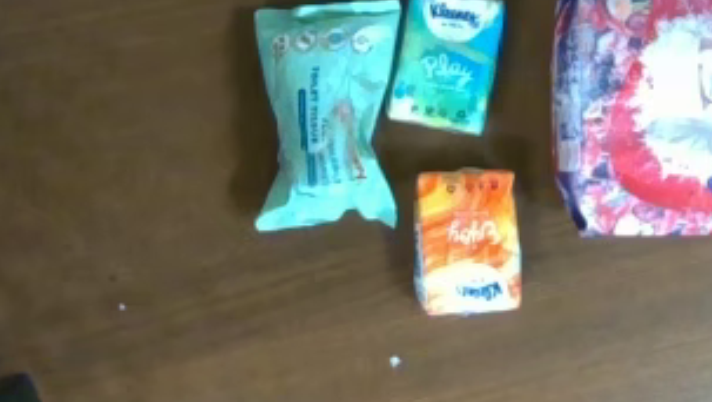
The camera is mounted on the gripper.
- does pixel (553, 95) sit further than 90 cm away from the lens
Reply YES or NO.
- NO
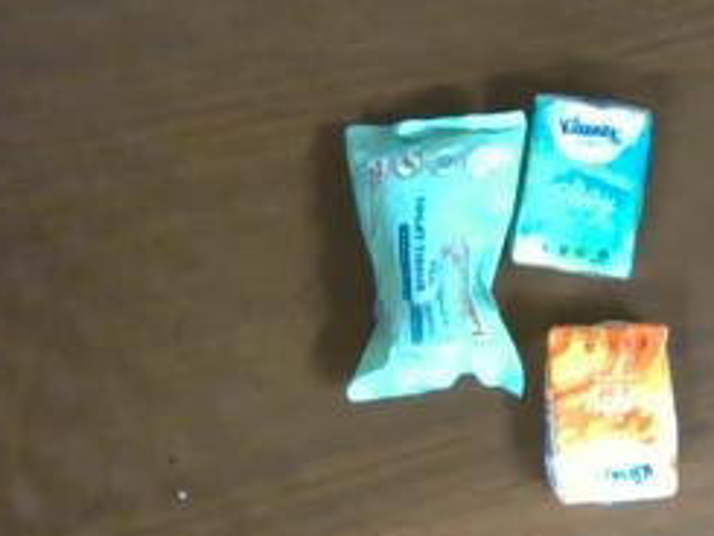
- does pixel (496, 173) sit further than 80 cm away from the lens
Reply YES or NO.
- NO
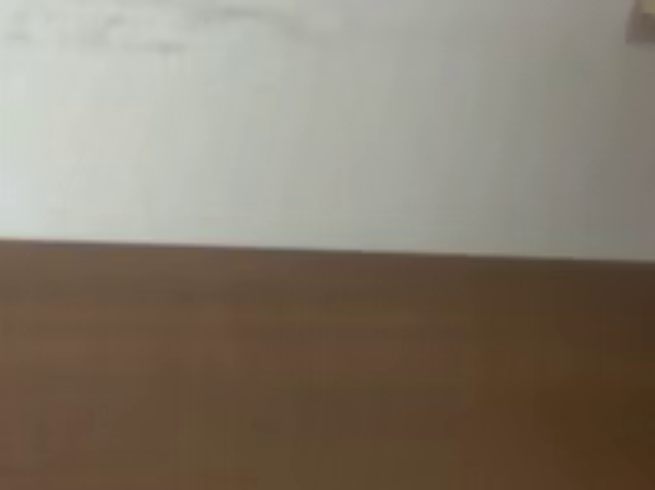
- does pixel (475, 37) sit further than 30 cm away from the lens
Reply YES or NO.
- YES
